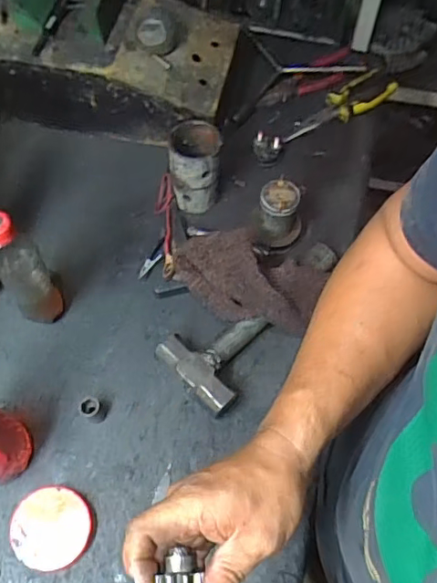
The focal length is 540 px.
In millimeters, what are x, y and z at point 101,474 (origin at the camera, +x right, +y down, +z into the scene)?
(-138, 217, 614)

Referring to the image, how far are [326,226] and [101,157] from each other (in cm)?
36.2

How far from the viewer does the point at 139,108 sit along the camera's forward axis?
80.8 cm

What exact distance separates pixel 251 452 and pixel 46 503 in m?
0.31

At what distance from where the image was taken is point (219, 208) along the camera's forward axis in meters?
0.79

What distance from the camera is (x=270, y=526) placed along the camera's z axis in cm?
35.6

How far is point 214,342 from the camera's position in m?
0.68

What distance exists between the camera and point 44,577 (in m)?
0.56

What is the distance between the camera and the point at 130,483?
612 millimetres

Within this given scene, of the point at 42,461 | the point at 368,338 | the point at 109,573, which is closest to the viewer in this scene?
the point at 368,338

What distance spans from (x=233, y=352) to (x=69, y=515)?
0.27 m

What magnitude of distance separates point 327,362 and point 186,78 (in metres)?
0.53

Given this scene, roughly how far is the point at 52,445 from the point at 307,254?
0.41 m

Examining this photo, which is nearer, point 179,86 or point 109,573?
point 109,573

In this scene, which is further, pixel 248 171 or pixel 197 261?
pixel 248 171

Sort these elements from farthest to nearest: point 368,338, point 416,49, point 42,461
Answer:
point 416,49
point 42,461
point 368,338

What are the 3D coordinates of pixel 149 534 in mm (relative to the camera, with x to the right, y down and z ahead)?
(-46, 161, 340)

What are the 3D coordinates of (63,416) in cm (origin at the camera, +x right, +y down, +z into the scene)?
(-19.1, 15.4, 64.7)

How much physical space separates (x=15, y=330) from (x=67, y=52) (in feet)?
1.27

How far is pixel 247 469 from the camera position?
14.73 inches

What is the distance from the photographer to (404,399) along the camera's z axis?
40.3cm

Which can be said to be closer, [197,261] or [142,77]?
[197,261]

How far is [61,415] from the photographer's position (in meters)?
0.65
